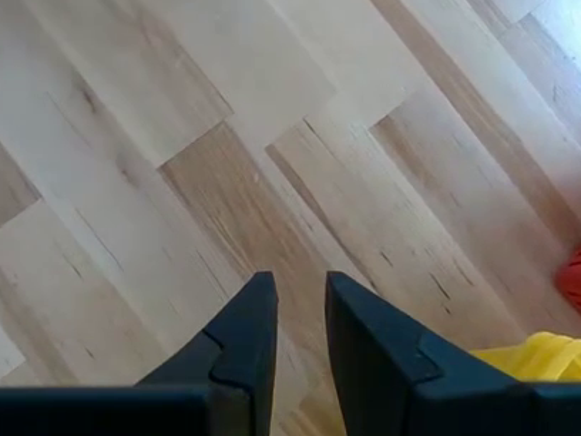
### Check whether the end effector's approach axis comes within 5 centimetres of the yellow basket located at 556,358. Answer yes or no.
No

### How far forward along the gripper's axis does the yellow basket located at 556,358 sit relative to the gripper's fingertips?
22 millimetres

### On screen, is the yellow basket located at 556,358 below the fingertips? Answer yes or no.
Yes

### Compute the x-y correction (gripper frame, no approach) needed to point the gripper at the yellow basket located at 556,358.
Right by 81 millimetres, down by 37 millimetres

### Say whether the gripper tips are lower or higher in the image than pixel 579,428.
Higher

